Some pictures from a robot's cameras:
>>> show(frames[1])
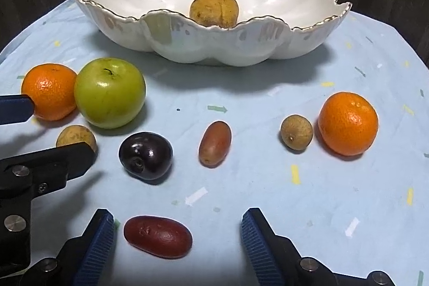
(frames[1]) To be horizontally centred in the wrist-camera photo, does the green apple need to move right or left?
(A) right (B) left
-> A
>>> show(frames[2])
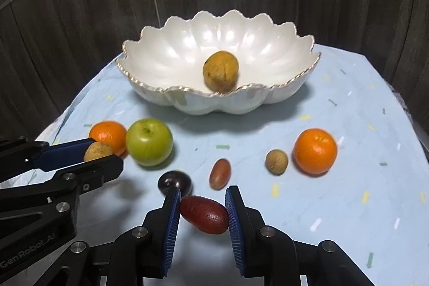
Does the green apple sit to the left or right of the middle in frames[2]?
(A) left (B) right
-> A
